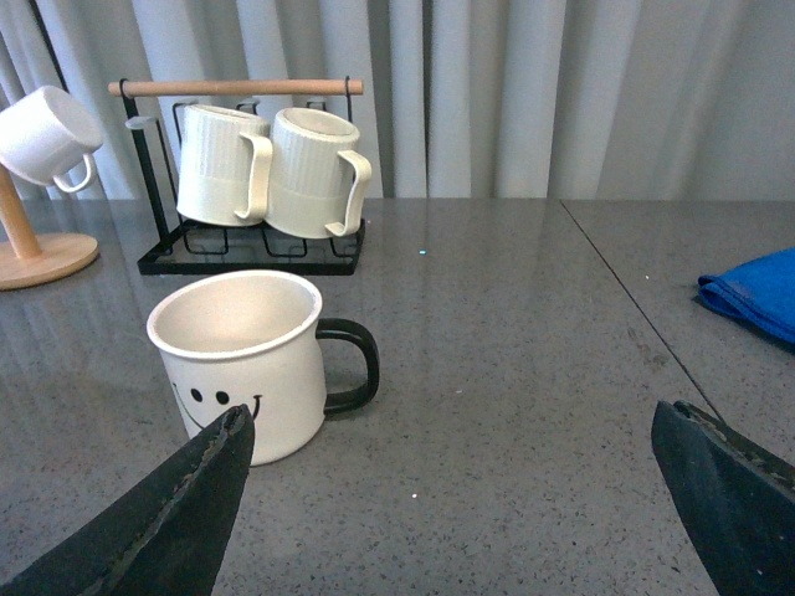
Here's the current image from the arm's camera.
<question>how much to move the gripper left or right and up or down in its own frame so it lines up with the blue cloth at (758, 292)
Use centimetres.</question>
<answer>right by 30.0 cm, down by 13.2 cm</answer>
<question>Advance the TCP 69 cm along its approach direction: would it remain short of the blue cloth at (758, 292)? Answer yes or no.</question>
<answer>no</answer>
